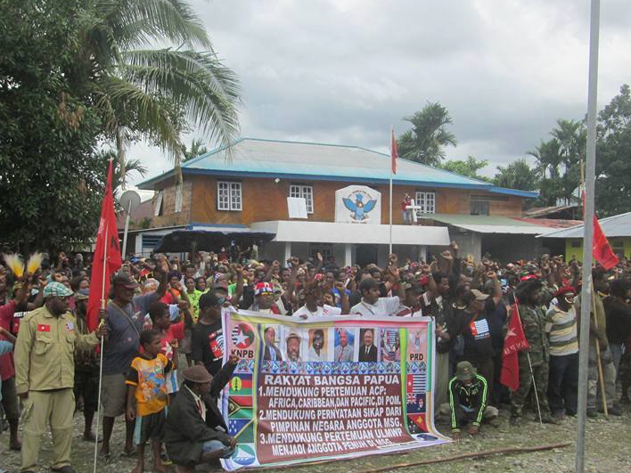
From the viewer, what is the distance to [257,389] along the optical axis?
257 inches

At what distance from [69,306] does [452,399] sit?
4.38 meters

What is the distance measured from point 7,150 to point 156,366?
780cm

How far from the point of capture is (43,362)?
5.65 metres

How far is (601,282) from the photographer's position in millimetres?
9267

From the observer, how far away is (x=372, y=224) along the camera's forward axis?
94.6 ft

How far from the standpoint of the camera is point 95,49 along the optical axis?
1401 centimetres

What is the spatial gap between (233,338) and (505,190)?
2913cm

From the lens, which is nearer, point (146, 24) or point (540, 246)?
point (146, 24)

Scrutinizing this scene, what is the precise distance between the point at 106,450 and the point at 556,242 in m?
29.2

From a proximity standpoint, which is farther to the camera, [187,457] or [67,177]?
[67,177]

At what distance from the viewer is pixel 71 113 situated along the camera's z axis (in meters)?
12.6

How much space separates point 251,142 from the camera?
105ft

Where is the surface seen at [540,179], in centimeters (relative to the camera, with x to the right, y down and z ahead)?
(1585, -403, 4773)

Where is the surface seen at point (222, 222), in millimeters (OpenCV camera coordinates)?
(-3878, -593, 27355)

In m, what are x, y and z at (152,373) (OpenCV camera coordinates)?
(-1.52, 1.28, 6.09)

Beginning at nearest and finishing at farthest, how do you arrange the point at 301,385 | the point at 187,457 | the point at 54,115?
1. the point at 187,457
2. the point at 301,385
3. the point at 54,115

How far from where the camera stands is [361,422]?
6.95 meters

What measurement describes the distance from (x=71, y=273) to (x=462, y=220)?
73.2 ft

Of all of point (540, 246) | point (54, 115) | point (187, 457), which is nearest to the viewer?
point (187, 457)

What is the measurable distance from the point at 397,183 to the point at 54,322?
25.6 meters

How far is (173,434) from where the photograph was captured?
18.5 ft

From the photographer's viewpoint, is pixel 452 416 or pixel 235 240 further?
pixel 235 240
